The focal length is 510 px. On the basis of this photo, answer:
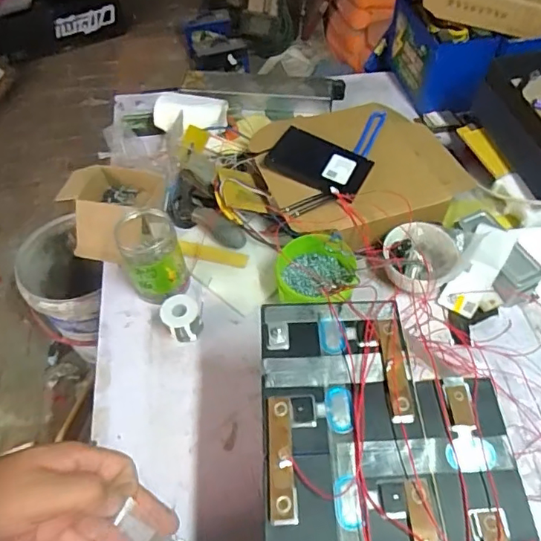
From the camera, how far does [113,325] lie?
0.79 metres

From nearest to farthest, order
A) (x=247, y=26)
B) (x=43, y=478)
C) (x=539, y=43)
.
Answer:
(x=43, y=478)
(x=539, y=43)
(x=247, y=26)

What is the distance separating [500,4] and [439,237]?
46.9 cm

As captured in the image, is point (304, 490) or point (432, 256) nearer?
point (304, 490)

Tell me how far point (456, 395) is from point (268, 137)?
1.915 ft

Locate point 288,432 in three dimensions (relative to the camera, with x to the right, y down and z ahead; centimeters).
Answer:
(1.7, 14.6, 46.5)

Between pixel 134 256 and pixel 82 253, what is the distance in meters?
0.20

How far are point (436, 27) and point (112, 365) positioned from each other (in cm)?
85.6

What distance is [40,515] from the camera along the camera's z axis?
0.34 meters

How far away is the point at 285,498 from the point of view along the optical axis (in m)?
0.43

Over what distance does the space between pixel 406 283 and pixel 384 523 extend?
404mm

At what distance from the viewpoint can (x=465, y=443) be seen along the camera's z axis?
1.523ft

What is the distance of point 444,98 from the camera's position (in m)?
1.02

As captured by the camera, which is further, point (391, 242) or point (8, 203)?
point (8, 203)

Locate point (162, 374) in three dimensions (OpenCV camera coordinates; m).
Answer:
(-0.154, 0.148, 0.746)

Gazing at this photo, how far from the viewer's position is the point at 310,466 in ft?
1.50

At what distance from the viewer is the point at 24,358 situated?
1.63m

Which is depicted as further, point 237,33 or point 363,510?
point 237,33

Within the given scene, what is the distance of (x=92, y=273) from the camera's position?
1.63 metres

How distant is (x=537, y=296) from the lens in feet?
2.52

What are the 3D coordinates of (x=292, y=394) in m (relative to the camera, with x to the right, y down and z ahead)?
(0.022, 0.119, 0.494)

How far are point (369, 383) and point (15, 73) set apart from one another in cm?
262.9

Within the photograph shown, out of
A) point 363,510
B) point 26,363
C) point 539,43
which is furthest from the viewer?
point 26,363
